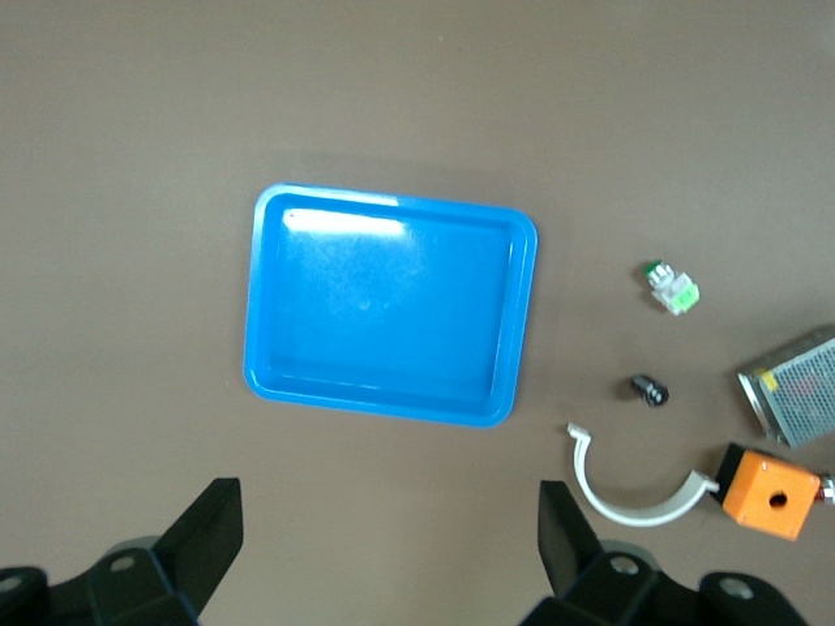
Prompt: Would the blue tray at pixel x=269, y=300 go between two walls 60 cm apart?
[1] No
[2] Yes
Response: [2]

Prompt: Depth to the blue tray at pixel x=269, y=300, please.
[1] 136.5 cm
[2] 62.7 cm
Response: [2]

